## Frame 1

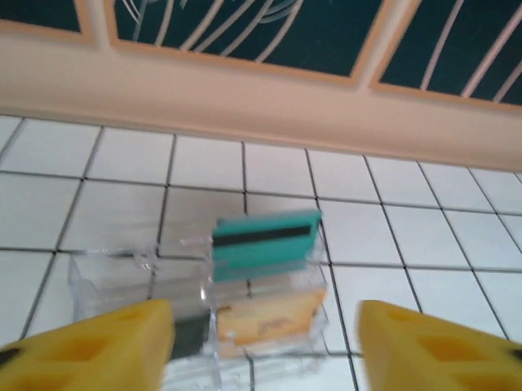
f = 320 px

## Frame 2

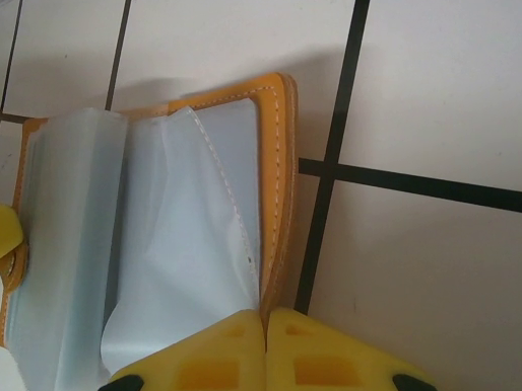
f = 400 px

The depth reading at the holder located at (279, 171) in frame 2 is 98 millimeters.
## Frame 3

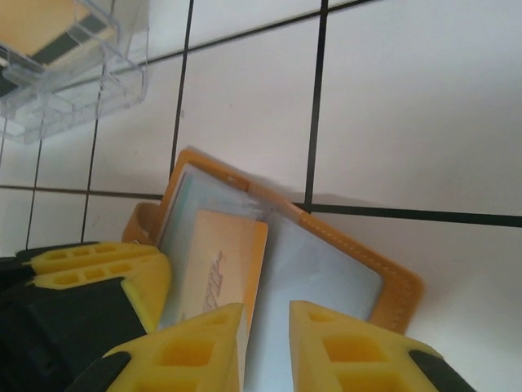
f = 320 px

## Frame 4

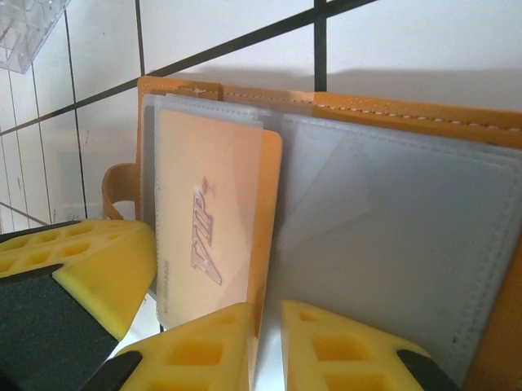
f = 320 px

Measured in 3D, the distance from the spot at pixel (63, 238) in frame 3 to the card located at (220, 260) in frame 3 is 196 millimeters.
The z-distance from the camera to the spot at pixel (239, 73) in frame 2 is 119 millimeters.
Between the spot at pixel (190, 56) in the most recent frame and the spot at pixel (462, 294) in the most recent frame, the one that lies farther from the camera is the spot at pixel (190, 56) in the most recent frame.
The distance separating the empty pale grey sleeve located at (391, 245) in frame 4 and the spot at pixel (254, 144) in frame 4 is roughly 40 millimeters.
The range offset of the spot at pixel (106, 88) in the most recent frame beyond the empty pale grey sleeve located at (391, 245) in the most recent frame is 116 millimeters.
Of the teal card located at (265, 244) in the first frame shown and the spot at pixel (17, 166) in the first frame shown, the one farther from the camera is the spot at pixel (17, 166) in the first frame shown.
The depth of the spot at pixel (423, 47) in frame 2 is 89 millimeters.
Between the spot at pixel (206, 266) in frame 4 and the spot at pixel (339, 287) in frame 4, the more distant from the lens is the spot at pixel (206, 266) in frame 4.
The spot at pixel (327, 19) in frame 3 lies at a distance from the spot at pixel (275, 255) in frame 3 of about 122 millimeters.
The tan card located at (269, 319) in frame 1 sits 265 millimeters from the camera.
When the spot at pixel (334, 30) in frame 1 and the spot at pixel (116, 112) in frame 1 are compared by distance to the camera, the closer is the spot at pixel (334, 30) in frame 1.
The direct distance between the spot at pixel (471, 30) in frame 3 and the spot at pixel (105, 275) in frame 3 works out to 188 millimeters.
